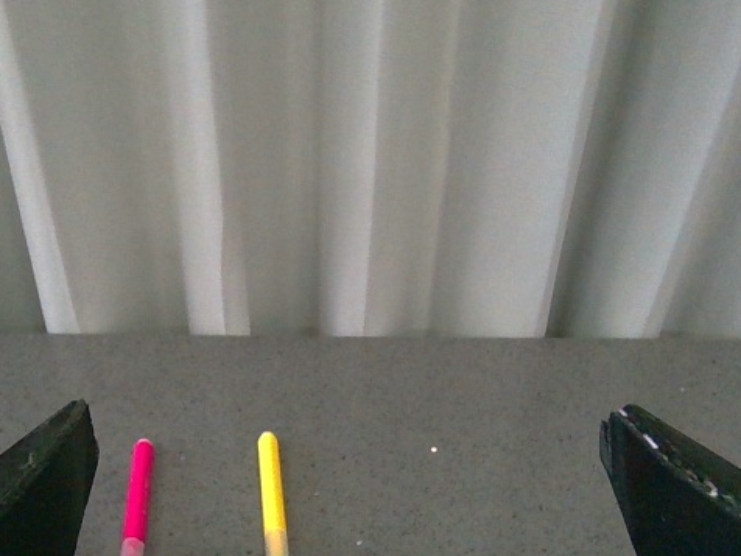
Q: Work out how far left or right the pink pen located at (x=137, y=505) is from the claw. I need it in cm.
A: left: 11.6
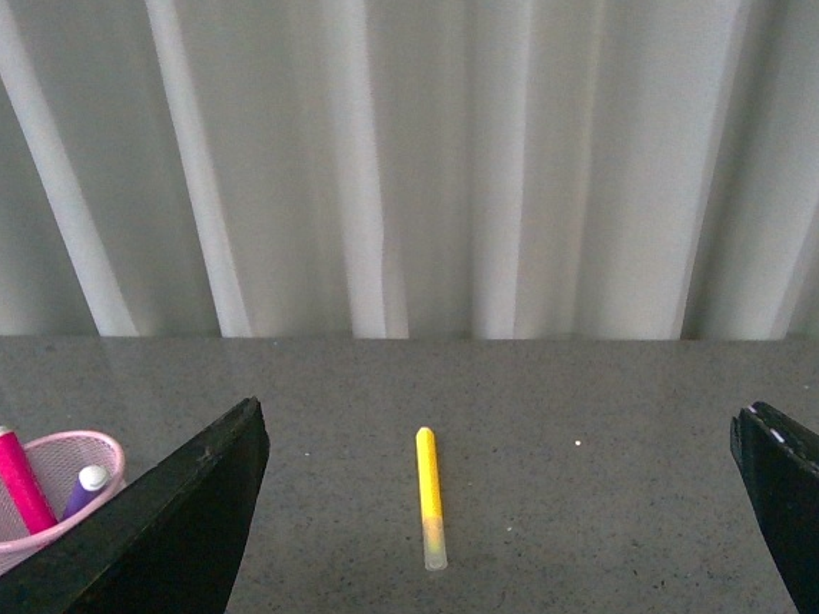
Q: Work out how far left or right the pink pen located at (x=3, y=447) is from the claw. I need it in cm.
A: left: 27.6
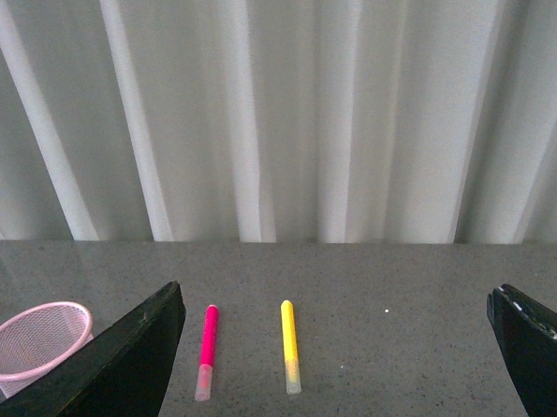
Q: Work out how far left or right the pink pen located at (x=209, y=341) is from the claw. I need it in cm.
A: left: 11.7
